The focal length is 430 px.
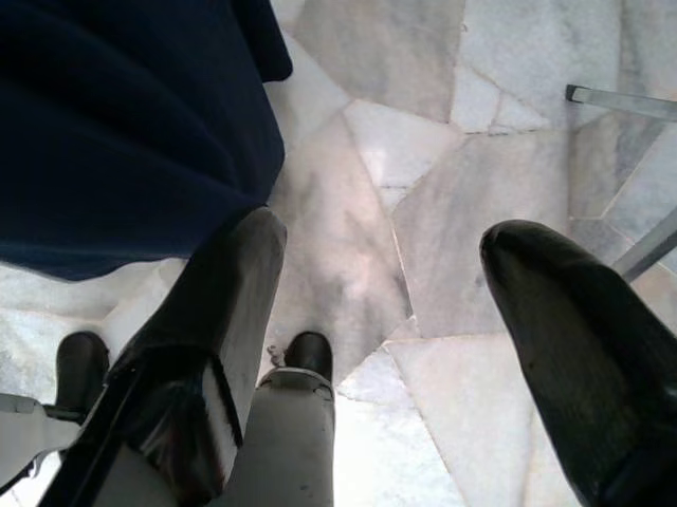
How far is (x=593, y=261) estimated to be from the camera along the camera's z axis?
0.074 metres

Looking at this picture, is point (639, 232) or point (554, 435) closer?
point (554, 435)

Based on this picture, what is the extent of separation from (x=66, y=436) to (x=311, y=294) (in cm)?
34.0

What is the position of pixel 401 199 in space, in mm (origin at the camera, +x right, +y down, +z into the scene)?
(95, -74, 655)

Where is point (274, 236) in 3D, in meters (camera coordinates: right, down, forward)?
(-0.015, -0.003, 0.097)

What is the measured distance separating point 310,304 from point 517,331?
56.0 centimetres

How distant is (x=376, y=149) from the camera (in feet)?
2.161

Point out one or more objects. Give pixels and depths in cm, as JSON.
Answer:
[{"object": "marble floor", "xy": [424, 168], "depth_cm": 66.0}]

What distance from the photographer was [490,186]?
2.171 ft

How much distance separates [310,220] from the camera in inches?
25.47

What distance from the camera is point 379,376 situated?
2.076 ft

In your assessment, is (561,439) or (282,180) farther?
(282,180)

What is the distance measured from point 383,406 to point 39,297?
527mm

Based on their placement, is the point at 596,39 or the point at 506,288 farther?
the point at 596,39

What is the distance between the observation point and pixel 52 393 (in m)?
0.612

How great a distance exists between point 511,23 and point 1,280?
0.874 meters

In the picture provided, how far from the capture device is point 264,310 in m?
0.087

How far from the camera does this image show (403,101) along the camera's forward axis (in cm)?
66.6
